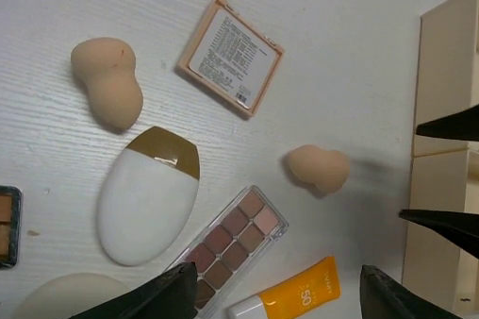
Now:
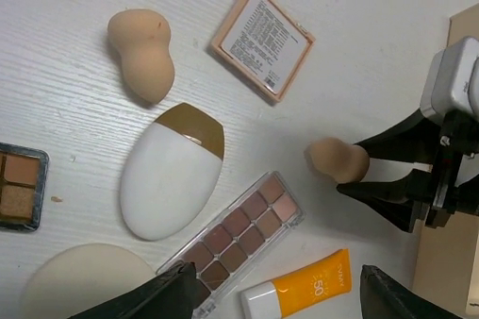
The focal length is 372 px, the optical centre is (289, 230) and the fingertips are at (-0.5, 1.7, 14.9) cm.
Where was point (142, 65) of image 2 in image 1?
[109, 93]
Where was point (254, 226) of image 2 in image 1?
[236, 242]
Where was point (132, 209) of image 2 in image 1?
[111, 237]
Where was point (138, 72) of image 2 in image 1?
[105, 100]
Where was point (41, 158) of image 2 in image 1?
[13, 194]
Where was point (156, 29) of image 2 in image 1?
[120, 57]
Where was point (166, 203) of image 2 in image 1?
[144, 227]
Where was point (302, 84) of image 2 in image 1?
[274, 96]
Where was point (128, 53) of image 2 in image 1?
[94, 82]
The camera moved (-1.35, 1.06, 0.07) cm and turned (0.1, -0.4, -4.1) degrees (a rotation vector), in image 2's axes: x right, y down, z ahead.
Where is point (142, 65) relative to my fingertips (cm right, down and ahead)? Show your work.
Match in image 1: (109, 93)
Lens distortion: small
Without the rotation = (109, 93) rotated by (-0.1, 0.4, 4.1) degrees = (122, 82)
Disparity in x = 122 − 142 = -20 px
Pixels from centre = 122 − 289 = -167 px
Depth = (focal length × move right − pixels from centre × move ahead) / disparity = (372 × (-1.35) − (-167) × 0.07) / (-20) = (-502.2 − (-11.69)) / (-20) = -490.51 / (-20) = 24.5 cm
Right of the camera ≈ -9.8 cm
Down from the camera ≈ -11.0 cm
From the fingertips = (right, down, depth) − fingertips = (-9.8, -11.0, 24.5) − (-0.5, 1.7, 14.9) = (-9.3, -12.7, 9.6) cm
Would the fingertips close on that exact spot? no
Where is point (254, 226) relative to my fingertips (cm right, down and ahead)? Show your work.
Match in image 1: (236, 242)
Lens distortion: small
Without the rotation = (236, 242) rotated by (-0.1, 0.4, 4.1) degrees = (238, 239)
Disparity in x = 238 − 254 = -16 px
Pixels from centre = 238 − 289 = -51 px
Depth = (focal length × move right − pixels from centre × move ahead) / disparity = (372 × (-1.35) − (-51) × 0.07) / (-16) = (-502.2 − (-3.57)) / (-16) = -498.63 / (-16) = 31.2 cm
Right of the camera = (x − centre x) × depth / focal length = (254 − 289) × 31.2 / 372 = -2.9 cm
Down from the camera = (y − centre y) × depth / focal length = (226 − 230) × 31.2 / 372 = -0.3 cm
From the fingertips = (right, down, depth) − fingertips = (-2.9, -0.3, 31.2) − (-0.5, 1.7, 14.9) = (-2.4, -2.0, 16.3) cm
Would the fingertips close on that exact spot? no
